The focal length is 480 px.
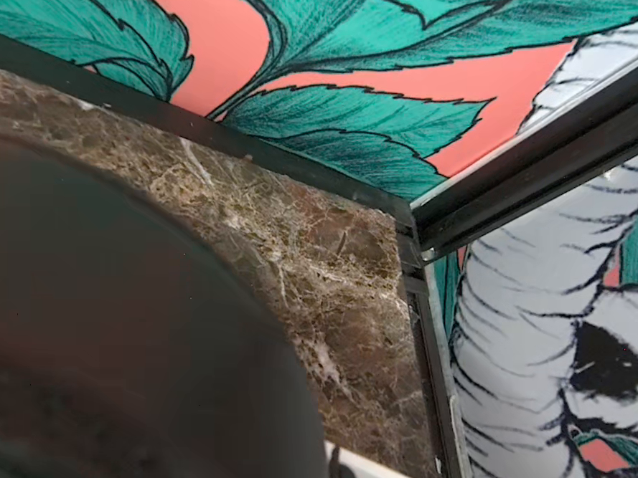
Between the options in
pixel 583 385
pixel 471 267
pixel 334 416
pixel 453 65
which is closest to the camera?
pixel 334 416

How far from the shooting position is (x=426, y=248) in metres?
0.362

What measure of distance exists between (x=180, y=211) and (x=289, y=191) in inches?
2.68

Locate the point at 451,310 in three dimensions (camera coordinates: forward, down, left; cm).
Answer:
(36.7, 4.8, -9.5)

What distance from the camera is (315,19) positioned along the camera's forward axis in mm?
230

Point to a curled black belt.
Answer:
[11, 293]

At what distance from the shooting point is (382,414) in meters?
0.240

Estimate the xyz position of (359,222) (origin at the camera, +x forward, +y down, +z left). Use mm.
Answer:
(286, -10, -22)

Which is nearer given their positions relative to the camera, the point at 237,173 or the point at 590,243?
the point at 237,173

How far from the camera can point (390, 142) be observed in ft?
1.026

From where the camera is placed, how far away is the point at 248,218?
235 mm

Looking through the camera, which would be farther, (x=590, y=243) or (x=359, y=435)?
(x=590, y=243)

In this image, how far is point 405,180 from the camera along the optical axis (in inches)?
13.72

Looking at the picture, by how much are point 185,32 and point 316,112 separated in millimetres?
88

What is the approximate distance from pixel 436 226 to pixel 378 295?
0.343ft

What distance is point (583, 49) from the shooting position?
0.262 m

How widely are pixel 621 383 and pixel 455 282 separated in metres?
0.121

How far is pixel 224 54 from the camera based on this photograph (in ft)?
0.793
